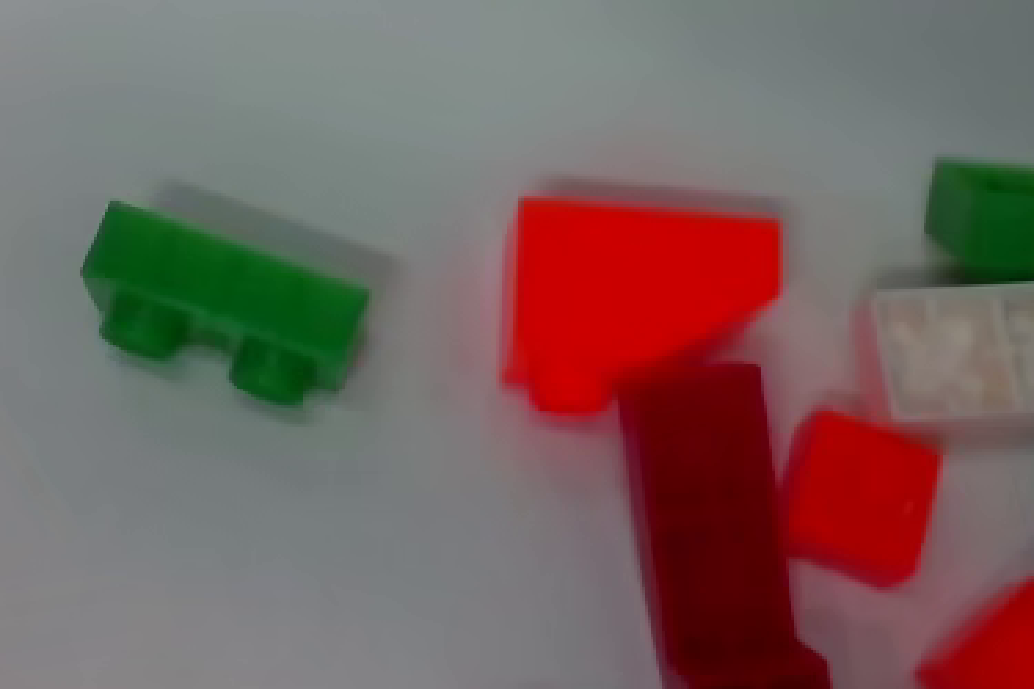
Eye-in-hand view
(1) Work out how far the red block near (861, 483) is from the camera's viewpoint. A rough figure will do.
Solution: 0.20 meters from the camera.
